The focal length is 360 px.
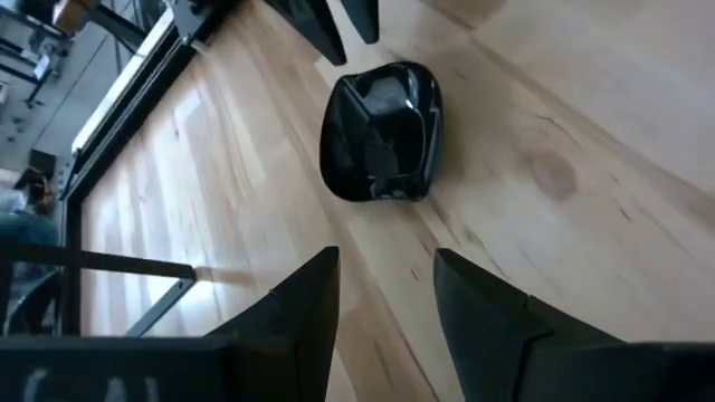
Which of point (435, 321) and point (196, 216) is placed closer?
point (435, 321)

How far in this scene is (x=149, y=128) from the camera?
47.1cm

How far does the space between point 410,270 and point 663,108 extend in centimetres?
13.9

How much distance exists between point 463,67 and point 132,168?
1.425 ft

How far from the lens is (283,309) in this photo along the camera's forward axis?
0.217ft

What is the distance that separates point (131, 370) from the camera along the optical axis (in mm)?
35

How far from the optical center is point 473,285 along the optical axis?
8.0 cm

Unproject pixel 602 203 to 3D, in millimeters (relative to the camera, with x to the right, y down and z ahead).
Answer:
(108, 0, 159)

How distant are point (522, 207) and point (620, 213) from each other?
0.040 metres

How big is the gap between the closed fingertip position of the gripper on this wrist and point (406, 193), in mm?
87

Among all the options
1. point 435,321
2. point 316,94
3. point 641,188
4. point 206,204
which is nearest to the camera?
point 641,188

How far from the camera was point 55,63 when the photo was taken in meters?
4.410

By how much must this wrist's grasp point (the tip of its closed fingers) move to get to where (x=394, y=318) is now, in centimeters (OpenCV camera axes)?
(0.9, 4.4, 9.1)

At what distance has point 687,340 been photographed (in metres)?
0.132

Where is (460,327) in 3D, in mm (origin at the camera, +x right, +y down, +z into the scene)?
(24, 30, 87)

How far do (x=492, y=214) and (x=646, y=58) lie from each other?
0.100 metres

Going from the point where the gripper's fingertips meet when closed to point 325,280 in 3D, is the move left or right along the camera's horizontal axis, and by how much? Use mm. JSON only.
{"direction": "left", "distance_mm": 18}

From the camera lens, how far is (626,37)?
17.3 cm

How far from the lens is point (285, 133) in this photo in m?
0.303

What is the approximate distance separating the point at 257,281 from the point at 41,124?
5.169 meters

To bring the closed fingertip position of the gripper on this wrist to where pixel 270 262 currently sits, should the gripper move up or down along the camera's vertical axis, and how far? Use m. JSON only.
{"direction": "down", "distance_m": 0.024}

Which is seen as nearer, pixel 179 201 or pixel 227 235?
pixel 227 235

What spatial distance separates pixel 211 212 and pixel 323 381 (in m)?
0.283

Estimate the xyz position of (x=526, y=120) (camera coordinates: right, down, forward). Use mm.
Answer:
(88, -45, 190)

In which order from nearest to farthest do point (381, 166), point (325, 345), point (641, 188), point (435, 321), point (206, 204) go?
point (325, 345), point (641, 188), point (435, 321), point (381, 166), point (206, 204)

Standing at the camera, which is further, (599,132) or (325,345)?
(599,132)

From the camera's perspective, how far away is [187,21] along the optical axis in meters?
0.439
